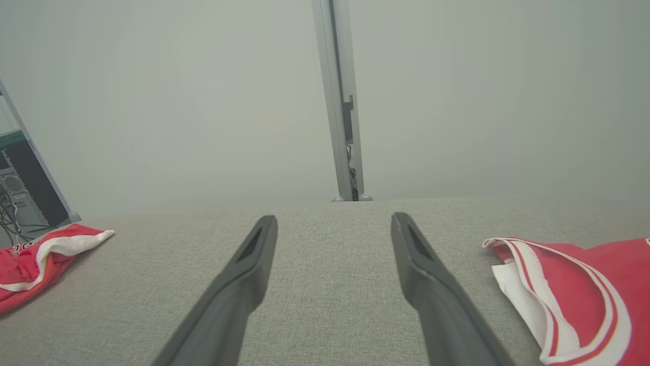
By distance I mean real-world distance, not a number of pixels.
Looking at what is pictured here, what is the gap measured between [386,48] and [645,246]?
532 millimetres

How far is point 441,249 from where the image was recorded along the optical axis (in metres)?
0.305

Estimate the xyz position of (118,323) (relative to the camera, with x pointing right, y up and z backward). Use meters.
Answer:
(-0.202, -0.137, -0.269)

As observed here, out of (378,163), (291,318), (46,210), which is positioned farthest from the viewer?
(46,210)

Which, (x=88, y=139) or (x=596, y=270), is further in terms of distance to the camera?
(x=88, y=139)

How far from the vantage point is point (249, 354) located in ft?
0.715

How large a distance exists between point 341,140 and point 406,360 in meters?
0.563

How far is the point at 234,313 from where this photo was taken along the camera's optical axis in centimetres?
6.8

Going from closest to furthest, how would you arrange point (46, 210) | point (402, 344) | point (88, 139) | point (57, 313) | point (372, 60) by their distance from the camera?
point (402, 344), point (57, 313), point (372, 60), point (88, 139), point (46, 210)

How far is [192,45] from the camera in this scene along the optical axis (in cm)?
67.4

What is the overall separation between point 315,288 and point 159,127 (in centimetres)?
70.6

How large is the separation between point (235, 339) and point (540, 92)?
730mm

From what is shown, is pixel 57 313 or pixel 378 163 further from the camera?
pixel 378 163

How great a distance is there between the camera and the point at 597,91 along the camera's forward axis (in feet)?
1.824

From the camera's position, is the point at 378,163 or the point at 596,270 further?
the point at 378,163

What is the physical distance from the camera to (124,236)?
451 mm

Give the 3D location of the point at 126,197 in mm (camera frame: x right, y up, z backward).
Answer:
(-616, -45, -883)

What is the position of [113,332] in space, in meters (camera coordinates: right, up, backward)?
(-0.201, -0.141, -0.260)

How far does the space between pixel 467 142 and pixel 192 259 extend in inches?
23.76

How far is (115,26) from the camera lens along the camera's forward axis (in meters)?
0.684

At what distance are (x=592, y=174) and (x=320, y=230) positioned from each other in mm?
661

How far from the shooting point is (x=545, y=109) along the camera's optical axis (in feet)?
1.932

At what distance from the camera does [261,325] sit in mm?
243
